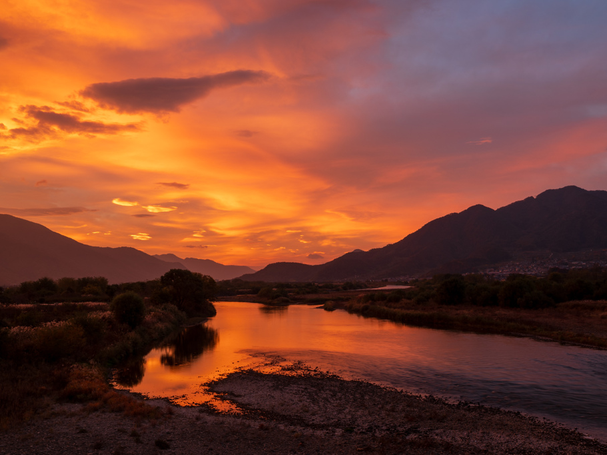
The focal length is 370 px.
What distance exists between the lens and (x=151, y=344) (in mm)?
51816

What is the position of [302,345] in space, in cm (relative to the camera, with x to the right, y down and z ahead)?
(-16, 1563, 4930)

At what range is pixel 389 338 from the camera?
53304mm

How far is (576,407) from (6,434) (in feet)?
106

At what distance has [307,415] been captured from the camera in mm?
22640

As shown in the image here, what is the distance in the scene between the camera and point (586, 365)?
3413cm

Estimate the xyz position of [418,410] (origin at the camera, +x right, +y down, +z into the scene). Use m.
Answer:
(7.14, 11.39, 23.11)

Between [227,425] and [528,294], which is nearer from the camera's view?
[227,425]

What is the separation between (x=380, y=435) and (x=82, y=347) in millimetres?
31054

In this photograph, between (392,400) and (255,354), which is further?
(255,354)

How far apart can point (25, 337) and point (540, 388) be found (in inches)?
1663

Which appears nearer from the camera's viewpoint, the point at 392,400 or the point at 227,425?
the point at 227,425

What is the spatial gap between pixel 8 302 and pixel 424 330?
74.5m

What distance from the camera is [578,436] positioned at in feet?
63.8

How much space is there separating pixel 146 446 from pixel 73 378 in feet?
44.9

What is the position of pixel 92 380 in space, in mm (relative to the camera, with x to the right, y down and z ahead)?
(-15764, 11471, 28262)

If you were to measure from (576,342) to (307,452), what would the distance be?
43538mm

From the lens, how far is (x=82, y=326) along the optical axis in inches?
1596

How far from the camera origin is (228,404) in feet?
82.6

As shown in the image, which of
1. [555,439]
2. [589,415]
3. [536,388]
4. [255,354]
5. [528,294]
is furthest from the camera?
[528,294]

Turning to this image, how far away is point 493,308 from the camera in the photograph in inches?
3046

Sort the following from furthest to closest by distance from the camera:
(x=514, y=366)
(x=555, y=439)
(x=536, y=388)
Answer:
(x=514, y=366), (x=536, y=388), (x=555, y=439)

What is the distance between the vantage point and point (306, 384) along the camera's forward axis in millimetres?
29530
